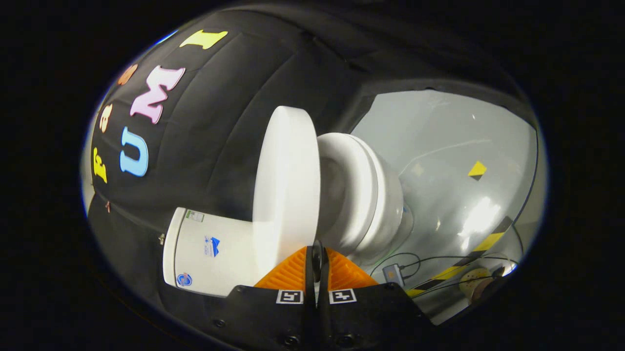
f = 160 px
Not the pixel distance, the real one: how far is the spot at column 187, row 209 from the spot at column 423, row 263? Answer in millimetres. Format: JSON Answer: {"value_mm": 815}
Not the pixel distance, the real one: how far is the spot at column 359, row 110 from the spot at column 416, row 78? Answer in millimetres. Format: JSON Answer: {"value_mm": 460}
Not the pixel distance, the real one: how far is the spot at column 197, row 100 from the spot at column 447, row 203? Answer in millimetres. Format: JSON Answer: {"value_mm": 1097}
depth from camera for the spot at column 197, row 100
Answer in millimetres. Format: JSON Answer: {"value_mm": 489}
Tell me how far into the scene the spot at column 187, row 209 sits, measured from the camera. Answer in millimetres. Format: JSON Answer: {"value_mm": 430}
